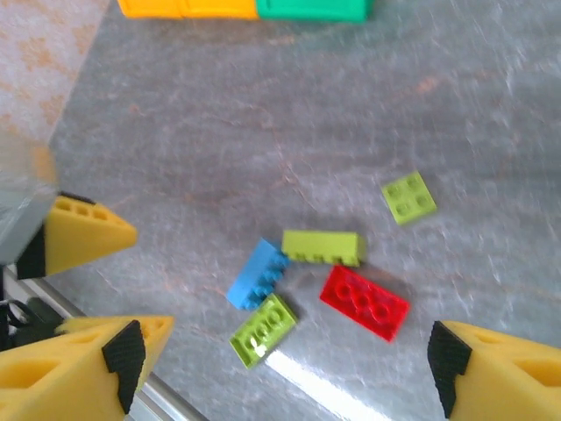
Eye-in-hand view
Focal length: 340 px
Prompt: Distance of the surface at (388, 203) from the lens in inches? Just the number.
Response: 11

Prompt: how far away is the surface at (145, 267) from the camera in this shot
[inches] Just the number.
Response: 16

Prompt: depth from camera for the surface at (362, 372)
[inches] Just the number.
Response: 11

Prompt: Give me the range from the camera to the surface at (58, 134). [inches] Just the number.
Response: 22

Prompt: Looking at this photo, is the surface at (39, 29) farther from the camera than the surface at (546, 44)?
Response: Yep.

